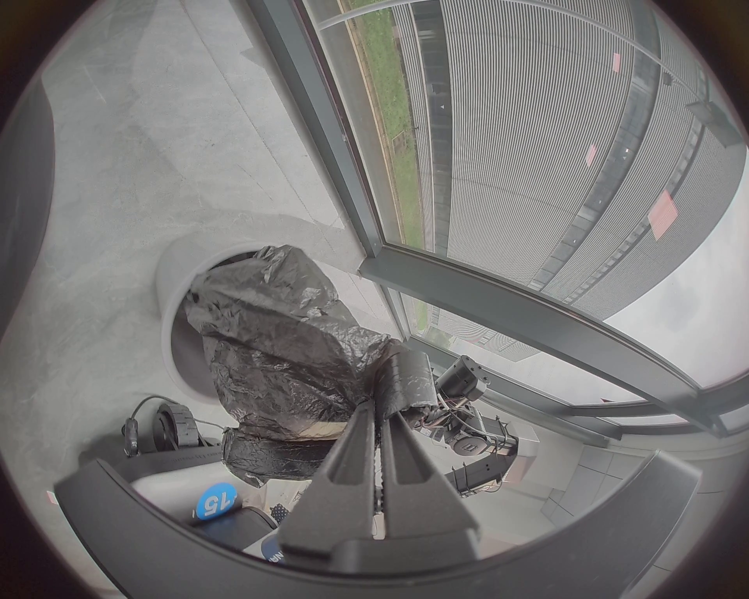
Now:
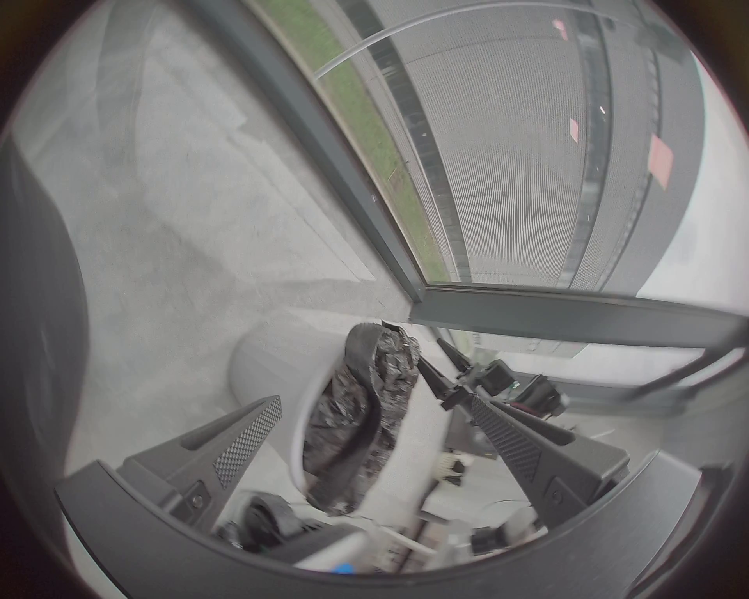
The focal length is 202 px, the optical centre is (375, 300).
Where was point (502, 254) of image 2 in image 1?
[463, 231]
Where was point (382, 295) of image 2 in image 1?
[334, 240]
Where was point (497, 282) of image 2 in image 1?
[454, 260]
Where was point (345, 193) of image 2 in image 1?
[313, 125]
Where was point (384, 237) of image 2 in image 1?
[346, 179]
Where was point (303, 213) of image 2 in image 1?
[264, 134]
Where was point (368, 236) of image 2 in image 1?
[331, 175]
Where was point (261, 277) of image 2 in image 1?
[206, 186]
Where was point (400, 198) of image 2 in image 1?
[372, 145]
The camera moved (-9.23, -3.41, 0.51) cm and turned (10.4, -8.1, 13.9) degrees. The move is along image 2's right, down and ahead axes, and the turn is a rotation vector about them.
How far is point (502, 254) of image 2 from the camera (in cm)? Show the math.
Same point in image 1: (463, 231)
Lens distortion: too large to triangulate
Depth ≈ 55.4 cm
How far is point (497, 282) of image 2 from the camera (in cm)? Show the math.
Same point in image 1: (454, 260)
Lens distortion: too large to triangulate
Depth ≈ 67.9 cm
